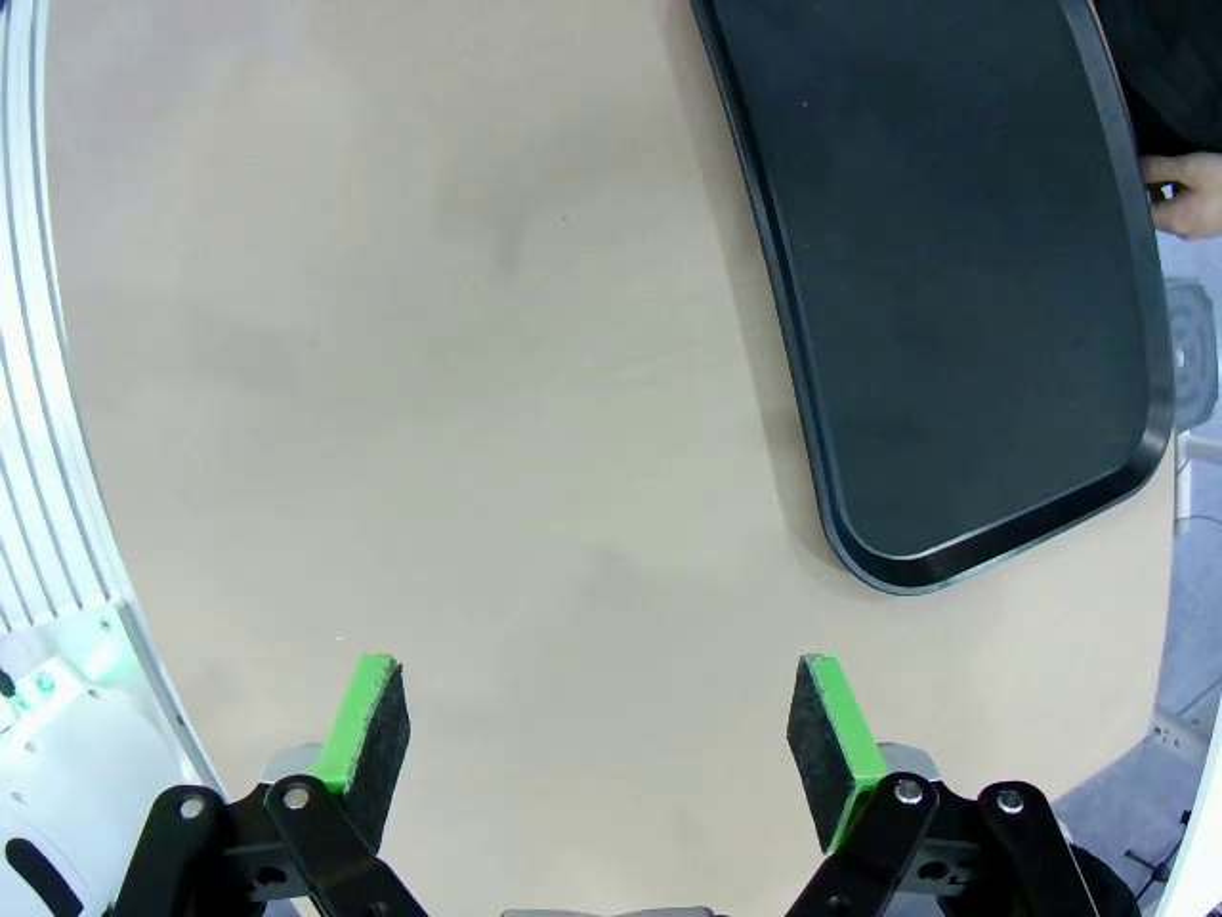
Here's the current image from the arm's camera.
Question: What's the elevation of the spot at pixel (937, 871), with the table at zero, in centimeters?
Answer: About 22.0 centimeters.

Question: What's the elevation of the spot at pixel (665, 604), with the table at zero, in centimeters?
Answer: About 0.0 centimeters.

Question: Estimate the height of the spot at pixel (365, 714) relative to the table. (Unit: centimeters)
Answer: About 18.0 centimeters.

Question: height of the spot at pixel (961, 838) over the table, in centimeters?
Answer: About 22.2 centimeters.

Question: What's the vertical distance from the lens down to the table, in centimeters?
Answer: About 28.3 centimeters.

